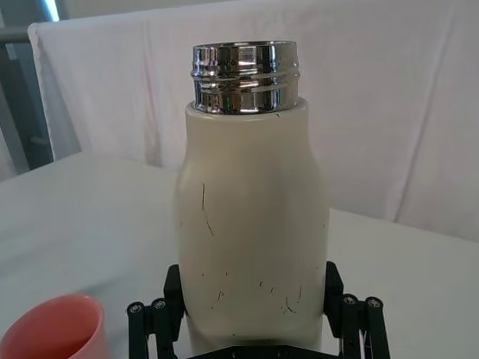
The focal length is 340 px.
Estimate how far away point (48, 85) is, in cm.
91.9
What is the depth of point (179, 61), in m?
0.664
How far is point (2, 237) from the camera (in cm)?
50.6
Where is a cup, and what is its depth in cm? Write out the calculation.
Position in the image: (50, 331)
Endpoints: (8, 330), (104, 330)
Span in the image = 104 - 8 = 96 px
Actual span ≈ 7.0 cm
Distance = focal length × actual span / span in the image = 340 × 7.0 / 96 = 24.8 cm
